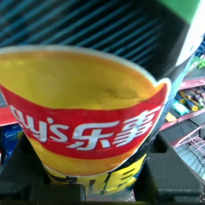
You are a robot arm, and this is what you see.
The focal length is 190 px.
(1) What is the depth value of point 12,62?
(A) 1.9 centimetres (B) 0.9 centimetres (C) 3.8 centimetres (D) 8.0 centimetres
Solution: C
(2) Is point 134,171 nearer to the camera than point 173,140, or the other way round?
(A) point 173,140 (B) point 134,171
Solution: B
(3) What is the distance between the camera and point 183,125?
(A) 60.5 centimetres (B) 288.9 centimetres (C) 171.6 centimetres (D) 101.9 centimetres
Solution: C
